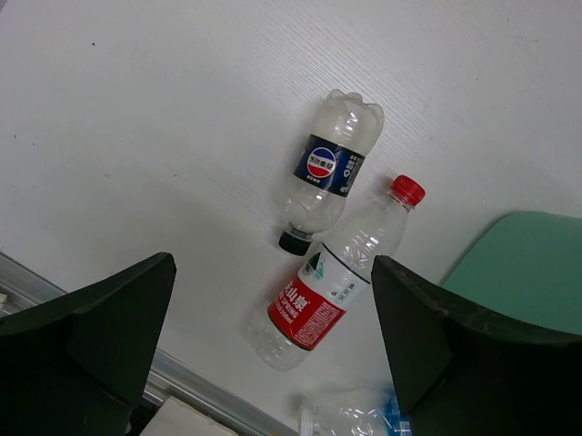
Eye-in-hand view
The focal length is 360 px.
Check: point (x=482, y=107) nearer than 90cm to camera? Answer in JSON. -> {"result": true}
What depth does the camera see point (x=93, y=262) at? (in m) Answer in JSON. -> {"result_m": 0.377}
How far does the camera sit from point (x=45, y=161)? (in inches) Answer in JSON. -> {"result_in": 13.9}
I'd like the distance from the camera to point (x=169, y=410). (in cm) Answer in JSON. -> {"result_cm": 41.5}
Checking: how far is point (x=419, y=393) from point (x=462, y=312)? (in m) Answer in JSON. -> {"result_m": 0.028}
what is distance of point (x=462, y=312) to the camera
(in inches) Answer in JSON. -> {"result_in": 3.4}
